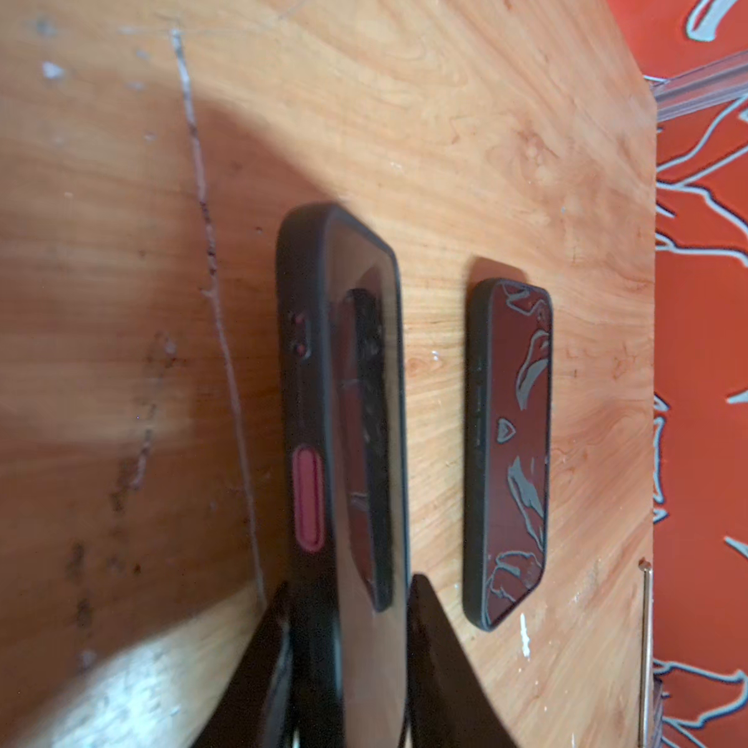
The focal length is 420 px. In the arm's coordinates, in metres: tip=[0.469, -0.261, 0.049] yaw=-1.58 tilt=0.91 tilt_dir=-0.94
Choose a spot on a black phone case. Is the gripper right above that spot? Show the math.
Black phone case: pixel (305, 338)
Where the gripper would land: (266, 562)
Error right in the image: about -0.021 m, ignoring height (the point only appears right of the landing spot because of the viewpoint)
Error up in the image: about 0.054 m
Image right, in the arm's axes = (cos(yaw), sin(yaw)) = (cos(-1.58), sin(-1.58)) = (-0.009, -1.000)
Image up, in the arm's axes = (-sin(yaw), cos(yaw)) = (1.000, -0.009)
Move = error right * image right + error up * image up = -0.021 * (-0.009, -1.000) + 0.054 * (1.000, -0.009) = (0.054, 0.021) m
New position = tip + move = (0.469, -0.261) + (0.054, 0.021) = (0.523, -0.240) m
Length of the move = sqrt(0.054^2 + 0.021^2) = 0.058 m
Lined up (within 0.02 m)? 0.058 >= 0.02, so no
